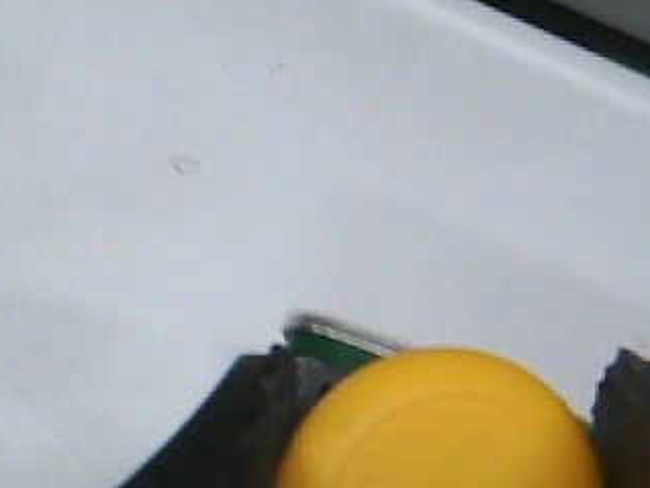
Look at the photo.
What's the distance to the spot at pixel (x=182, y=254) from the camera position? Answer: approx. 340 mm
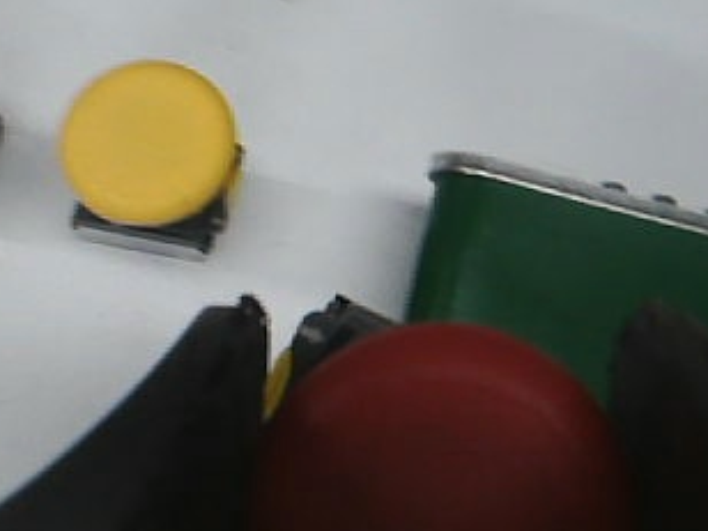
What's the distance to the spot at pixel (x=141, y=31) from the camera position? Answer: approx. 333 mm
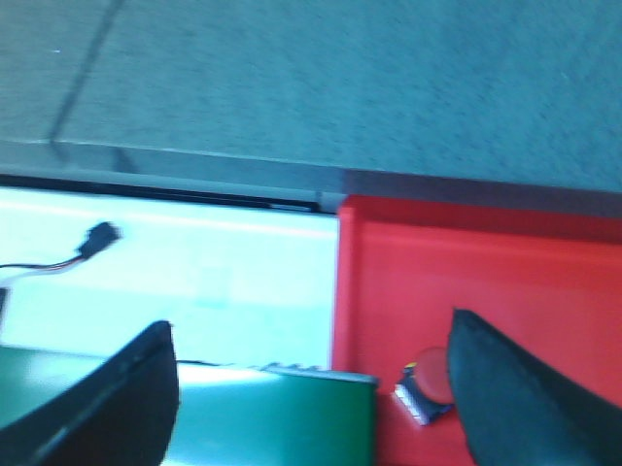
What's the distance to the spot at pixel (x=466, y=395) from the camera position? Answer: approx. 104 mm
